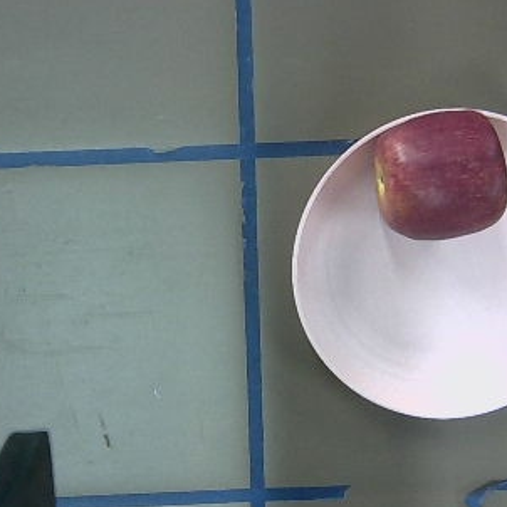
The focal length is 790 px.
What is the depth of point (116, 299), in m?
0.522
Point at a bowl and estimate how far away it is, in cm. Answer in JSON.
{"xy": [435, 328], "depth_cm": 52.2}
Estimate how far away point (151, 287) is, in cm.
52.1
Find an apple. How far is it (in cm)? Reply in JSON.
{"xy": [439, 162], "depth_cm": 43.3}
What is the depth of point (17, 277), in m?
0.519
